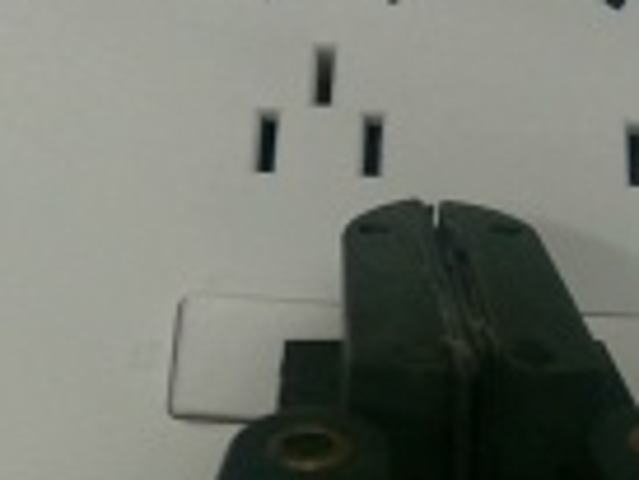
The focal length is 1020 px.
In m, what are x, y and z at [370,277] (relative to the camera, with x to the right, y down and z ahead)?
(0.004, 0.003, 0.087)

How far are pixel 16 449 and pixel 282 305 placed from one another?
1.32 inches

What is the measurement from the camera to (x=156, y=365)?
0.378ft

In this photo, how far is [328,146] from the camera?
0.401ft

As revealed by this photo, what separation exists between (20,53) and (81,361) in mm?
41

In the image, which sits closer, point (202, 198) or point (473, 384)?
point (473, 384)

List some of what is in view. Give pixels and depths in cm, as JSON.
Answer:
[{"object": "rocker switch", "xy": [258, 365], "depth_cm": 11.4}]

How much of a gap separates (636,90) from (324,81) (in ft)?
0.126

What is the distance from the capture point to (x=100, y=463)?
11.2 cm

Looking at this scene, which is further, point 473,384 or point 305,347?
point 305,347

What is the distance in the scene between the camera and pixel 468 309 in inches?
3.31

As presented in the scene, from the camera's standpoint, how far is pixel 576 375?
75 millimetres

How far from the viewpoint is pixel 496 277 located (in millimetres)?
85

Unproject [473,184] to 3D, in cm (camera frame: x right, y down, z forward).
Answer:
(1.8, -0.7, 12.0)

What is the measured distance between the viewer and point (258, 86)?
0.125m

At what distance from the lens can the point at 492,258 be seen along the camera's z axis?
0.290ft

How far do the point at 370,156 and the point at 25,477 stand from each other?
0.178ft

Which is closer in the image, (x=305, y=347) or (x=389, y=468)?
(x=389, y=468)
